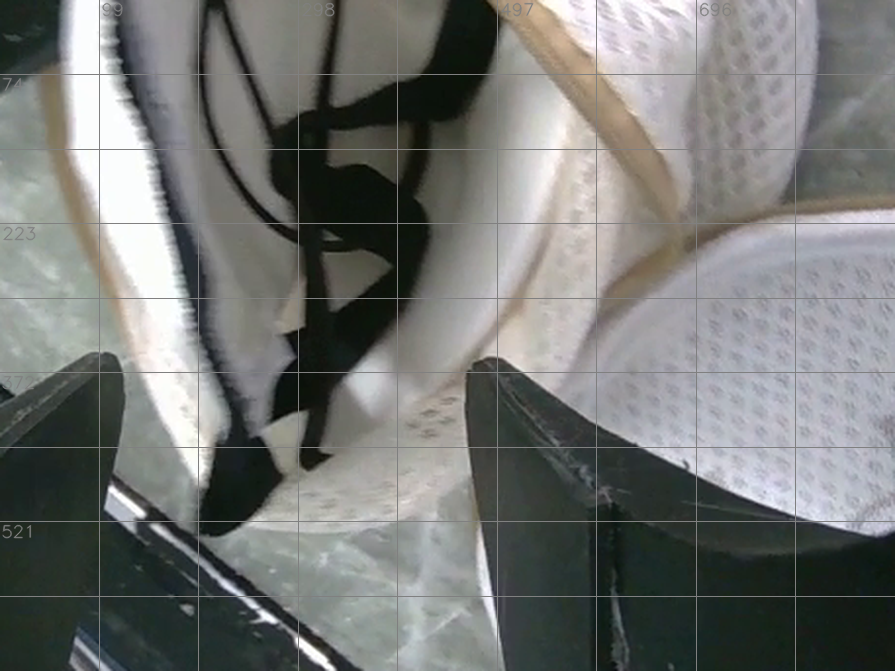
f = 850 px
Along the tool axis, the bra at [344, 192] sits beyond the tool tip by 6.7 cm.
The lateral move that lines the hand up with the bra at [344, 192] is 1.0 cm to the right.
